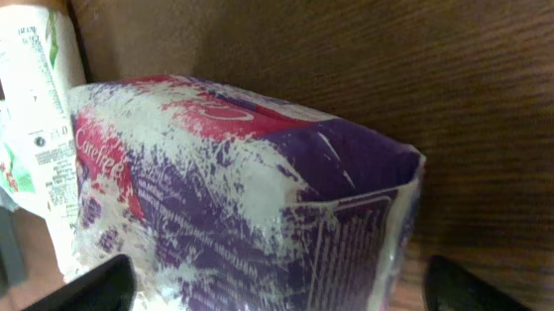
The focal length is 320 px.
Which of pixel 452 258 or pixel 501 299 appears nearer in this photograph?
pixel 501 299

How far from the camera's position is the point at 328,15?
0.109m

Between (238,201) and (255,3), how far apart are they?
0.303 feet

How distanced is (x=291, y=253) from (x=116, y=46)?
0.203 m

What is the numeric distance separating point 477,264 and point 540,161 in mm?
34

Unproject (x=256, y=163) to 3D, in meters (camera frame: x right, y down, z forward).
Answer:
(-0.004, 0.002, 0.066)

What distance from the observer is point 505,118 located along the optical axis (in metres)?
0.083

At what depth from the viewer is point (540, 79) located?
0.253 ft

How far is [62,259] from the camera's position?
9.21 inches

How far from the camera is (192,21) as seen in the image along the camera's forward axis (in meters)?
0.155

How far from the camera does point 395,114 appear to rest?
0.329 ft

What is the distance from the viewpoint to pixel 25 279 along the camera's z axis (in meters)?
0.589

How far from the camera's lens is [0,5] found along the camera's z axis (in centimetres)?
20.3

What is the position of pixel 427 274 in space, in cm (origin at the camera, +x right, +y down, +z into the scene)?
(4.4, 3.5, 9.4)

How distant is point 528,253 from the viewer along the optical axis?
84mm

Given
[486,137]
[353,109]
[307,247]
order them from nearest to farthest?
[307,247] → [486,137] → [353,109]

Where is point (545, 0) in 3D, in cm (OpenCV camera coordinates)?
(6.2, -3.6, 7.4)

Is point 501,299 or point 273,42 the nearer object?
point 501,299

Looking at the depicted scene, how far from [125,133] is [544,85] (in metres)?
0.112

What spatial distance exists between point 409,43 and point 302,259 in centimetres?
7.0

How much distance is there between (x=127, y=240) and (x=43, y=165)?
170mm

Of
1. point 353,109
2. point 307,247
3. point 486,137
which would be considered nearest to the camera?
point 307,247
